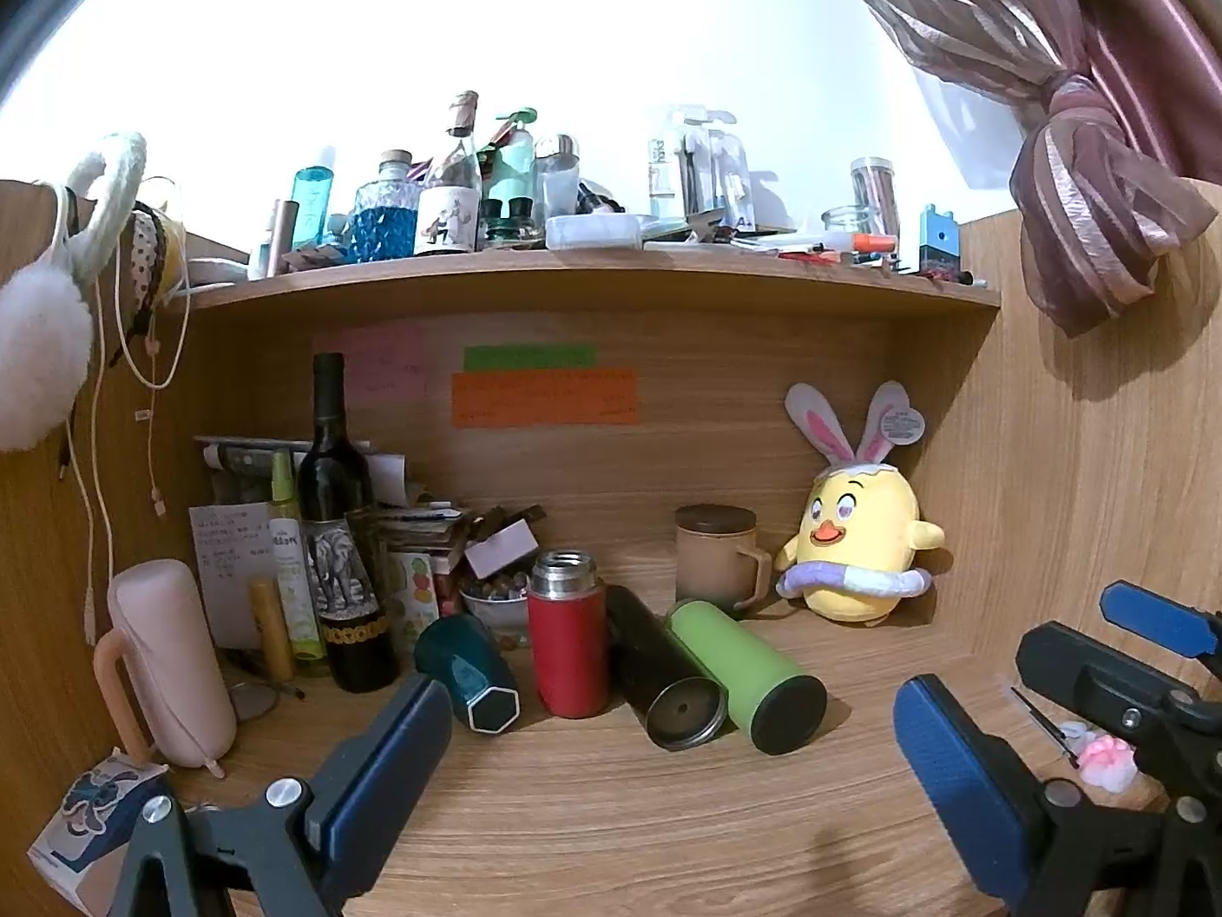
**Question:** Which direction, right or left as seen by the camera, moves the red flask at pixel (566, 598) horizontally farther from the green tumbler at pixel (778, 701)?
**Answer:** left

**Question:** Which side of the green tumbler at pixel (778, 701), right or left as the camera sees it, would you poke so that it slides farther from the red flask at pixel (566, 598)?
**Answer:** left

